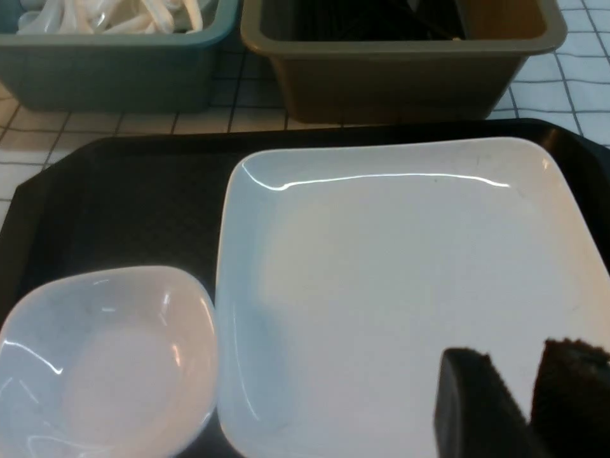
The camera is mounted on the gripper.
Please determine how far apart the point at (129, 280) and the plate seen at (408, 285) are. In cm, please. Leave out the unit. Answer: 18.3
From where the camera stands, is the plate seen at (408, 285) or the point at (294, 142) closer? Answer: plate seen at (408, 285)
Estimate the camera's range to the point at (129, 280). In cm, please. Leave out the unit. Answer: 36.1
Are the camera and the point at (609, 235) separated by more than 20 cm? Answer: Yes
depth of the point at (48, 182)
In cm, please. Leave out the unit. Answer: 42.3
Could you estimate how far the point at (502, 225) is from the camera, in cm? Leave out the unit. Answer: 42.0
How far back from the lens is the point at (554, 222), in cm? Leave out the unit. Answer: 41.6
